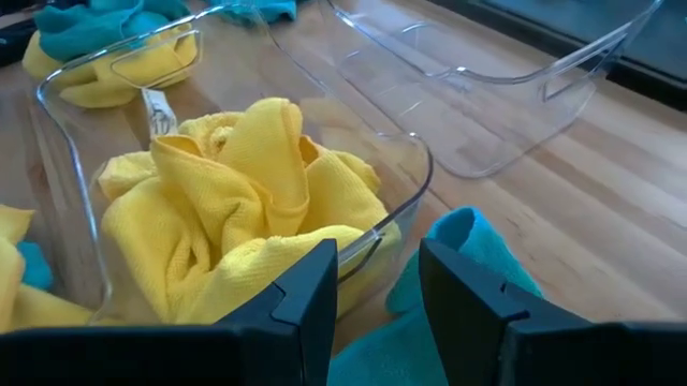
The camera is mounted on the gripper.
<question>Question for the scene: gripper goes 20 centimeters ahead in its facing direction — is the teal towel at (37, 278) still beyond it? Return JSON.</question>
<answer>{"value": false}</answer>
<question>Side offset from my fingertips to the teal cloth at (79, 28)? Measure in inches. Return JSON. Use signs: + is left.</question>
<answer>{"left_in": 11.9}</answer>
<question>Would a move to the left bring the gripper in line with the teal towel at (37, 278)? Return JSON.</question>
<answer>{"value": true}</answer>
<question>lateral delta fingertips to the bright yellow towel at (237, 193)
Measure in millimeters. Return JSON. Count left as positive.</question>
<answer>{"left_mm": 82}</answer>
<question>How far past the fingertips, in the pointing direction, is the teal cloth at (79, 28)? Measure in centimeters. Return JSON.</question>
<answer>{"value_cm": 31.8}</answer>
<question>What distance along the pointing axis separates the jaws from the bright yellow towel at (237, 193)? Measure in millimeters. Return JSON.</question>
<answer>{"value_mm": 113}</answer>
